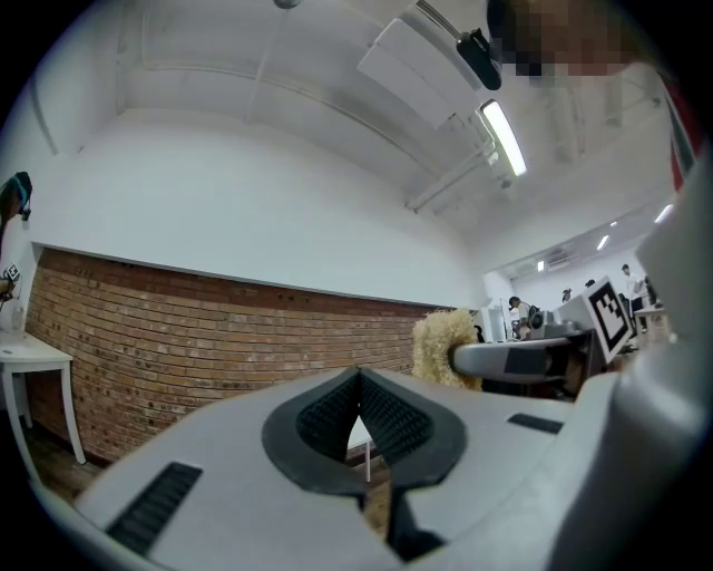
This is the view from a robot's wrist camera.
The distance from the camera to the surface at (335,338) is 1.30 m.
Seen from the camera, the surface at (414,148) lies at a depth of 1.88 m.
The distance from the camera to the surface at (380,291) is 1.51 m.
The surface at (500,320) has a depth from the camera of 3.28 m.
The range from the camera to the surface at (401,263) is 1.81 m.
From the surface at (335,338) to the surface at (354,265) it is 0.62 m.
